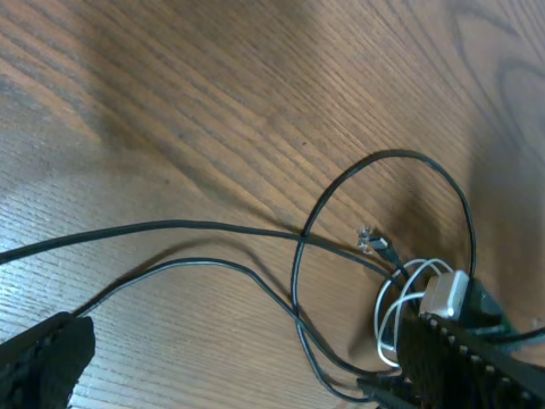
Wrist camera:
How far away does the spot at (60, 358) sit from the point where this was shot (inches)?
2.7in
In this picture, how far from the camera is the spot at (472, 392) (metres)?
0.063m
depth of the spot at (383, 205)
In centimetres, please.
33.7cm
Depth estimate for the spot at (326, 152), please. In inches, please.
11.8in
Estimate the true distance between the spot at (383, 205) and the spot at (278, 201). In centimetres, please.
10.7cm
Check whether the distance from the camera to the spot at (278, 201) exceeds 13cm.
Yes
